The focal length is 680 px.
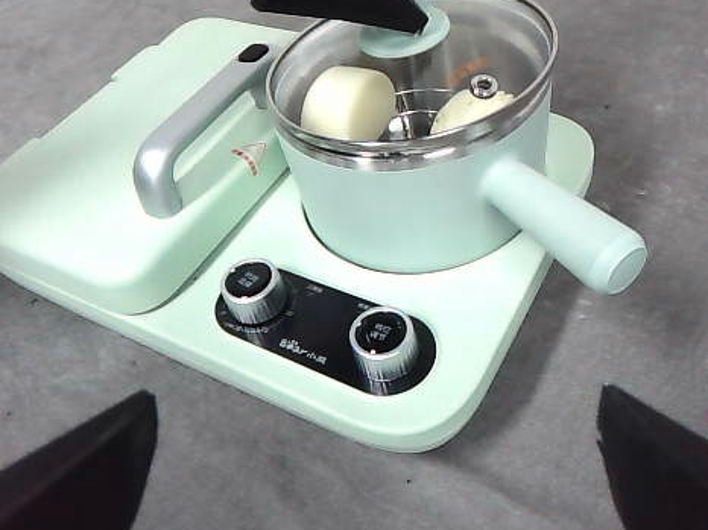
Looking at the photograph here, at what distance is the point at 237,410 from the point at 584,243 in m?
0.23

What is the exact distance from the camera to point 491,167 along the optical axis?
33.4 cm

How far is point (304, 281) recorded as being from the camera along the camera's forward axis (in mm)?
394

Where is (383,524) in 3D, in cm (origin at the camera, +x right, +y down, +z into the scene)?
(1.5, 13.2, 35.2)

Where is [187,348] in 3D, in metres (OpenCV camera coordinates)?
(-0.091, 0.046, 0.382)

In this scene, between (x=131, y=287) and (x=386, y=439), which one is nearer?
(x=386, y=439)

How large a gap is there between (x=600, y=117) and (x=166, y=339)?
360 mm

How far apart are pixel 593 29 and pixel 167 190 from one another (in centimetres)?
41.5

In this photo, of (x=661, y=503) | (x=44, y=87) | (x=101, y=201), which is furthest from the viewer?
(x=44, y=87)

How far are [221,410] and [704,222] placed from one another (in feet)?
1.08

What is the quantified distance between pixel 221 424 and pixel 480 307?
0.17 m

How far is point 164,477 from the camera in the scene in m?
0.39

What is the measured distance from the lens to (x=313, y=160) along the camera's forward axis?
0.34 m

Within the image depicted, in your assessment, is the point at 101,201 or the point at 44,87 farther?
the point at 44,87

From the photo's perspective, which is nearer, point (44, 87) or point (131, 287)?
point (131, 287)

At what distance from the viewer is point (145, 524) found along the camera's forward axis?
14.82 inches

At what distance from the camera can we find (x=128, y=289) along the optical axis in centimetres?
38.7

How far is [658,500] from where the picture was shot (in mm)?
99

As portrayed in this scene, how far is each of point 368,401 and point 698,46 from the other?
1.422ft

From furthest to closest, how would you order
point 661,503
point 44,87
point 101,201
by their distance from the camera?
point 44,87 > point 101,201 > point 661,503

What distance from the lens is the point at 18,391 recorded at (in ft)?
1.49

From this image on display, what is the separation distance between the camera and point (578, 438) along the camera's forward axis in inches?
14.28

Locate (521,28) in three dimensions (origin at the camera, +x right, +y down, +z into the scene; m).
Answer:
(0.088, -0.124, 0.353)
